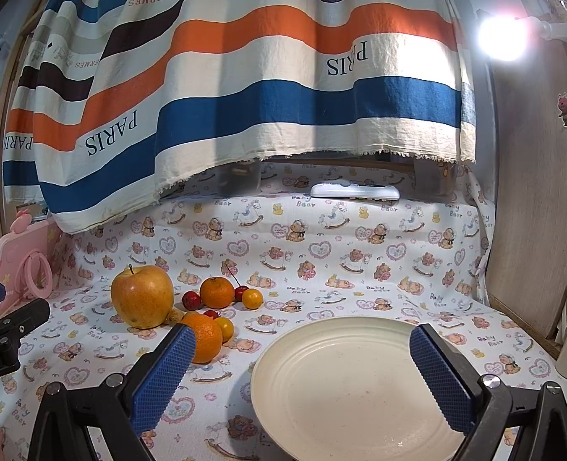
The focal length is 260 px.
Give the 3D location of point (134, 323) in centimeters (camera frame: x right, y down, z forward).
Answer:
(-18.7, 11.0, 26.7)

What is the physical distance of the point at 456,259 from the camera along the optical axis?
0.39 metres

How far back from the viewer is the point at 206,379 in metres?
0.21

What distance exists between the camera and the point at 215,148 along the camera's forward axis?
0.36 meters

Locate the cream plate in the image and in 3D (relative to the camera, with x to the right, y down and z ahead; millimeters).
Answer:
[304, 429], at (13, 149, 151)

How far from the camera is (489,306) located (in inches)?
13.84

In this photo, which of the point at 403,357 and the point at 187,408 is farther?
the point at 403,357

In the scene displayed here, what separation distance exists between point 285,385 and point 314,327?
0.08m

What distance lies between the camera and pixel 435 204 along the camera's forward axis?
1.258ft

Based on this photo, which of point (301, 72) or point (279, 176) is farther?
point (279, 176)

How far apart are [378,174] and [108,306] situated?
1.837 ft

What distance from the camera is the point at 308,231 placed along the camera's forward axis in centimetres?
40.3

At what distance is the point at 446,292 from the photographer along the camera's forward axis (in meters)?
0.39

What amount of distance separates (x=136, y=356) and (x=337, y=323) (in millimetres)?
233

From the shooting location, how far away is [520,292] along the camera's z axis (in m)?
0.27

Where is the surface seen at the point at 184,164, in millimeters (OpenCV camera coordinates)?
(-132, -88, 316)

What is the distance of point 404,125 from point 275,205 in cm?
22.6

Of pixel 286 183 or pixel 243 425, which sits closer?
pixel 243 425
